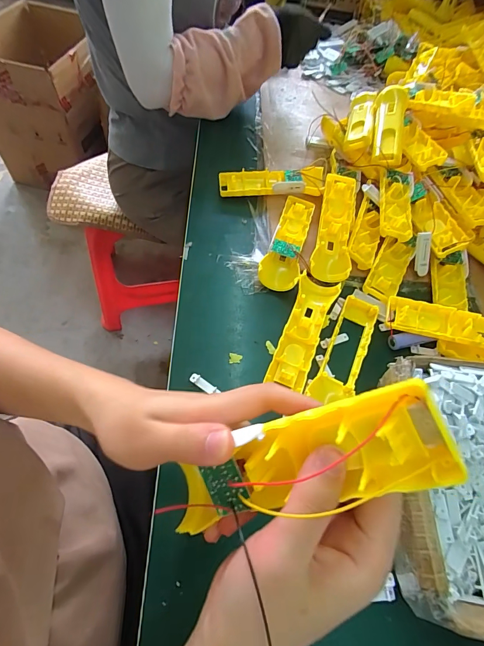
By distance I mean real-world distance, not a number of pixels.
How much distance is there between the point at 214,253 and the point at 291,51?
421mm

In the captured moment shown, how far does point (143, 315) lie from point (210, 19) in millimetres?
802

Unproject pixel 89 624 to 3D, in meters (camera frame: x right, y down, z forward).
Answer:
(-0.132, 0.262, 0.306)

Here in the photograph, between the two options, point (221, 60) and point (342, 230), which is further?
point (221, 60)

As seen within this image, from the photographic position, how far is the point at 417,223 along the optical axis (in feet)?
1.66

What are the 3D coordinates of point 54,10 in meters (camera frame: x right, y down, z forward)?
(-0.715, -1.195, 1.330)

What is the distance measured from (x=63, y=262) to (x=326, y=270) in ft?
3.98

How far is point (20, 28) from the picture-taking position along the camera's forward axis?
1.38 metres

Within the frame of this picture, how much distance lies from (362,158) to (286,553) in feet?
1.82

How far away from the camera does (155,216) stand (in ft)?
2.60

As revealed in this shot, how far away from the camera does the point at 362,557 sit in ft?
0.48

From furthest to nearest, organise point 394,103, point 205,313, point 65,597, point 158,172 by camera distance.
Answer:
point 158,172 > point 394,103 > point 205,313 > point 65,597

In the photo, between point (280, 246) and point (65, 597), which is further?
point (280, 246)

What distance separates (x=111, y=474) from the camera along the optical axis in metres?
0.43

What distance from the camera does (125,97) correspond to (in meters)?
0.66

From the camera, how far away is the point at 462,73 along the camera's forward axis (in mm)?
699

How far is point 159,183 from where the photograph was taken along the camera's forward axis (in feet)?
2.48

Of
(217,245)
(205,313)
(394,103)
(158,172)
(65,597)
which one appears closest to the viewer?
(65,597)

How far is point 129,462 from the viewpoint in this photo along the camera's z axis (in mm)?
202

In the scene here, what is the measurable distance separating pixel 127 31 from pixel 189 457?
0.59 meters

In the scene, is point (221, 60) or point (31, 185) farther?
point (31, 185)

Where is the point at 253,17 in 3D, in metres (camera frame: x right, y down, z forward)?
(0.018, -0.480, 0.544)

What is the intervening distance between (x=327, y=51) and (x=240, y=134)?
14.29 inches
